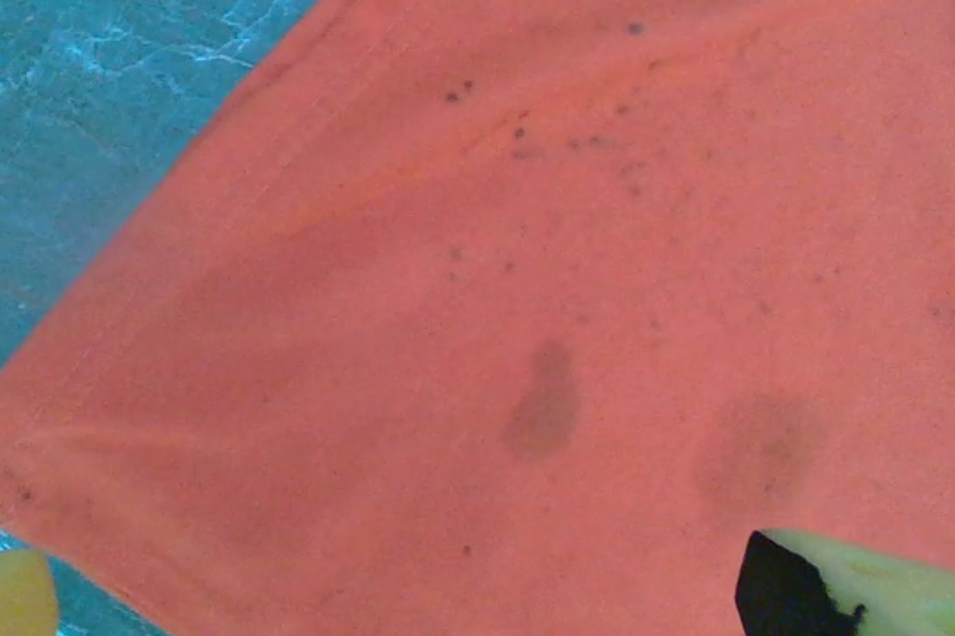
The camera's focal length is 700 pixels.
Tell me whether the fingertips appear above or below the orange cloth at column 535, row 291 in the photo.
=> below
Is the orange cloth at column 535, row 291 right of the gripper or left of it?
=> right
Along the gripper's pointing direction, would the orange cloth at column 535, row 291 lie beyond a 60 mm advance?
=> yes
